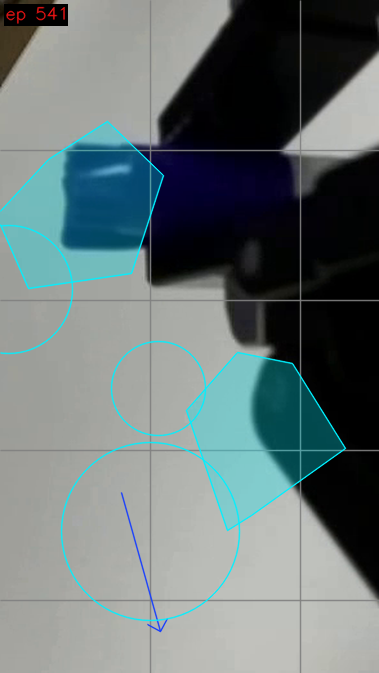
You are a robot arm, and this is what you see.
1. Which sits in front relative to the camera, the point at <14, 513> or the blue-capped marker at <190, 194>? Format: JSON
{"answer": "blue-capped marker at <190, 194>"}
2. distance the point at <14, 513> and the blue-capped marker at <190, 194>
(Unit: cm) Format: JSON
{"answer_cm": 25.3}
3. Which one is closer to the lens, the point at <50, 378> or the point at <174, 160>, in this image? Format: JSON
{"answer": "point at <174, 160>"}
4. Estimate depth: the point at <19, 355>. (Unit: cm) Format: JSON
{"answer_cm": 42.0}
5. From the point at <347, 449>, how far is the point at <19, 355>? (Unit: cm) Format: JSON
{"answer_cm": 32.6}
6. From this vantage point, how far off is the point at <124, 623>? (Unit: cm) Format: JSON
{"answer_cm": 35.0}
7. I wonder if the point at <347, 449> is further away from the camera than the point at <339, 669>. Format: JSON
{"answer": false}
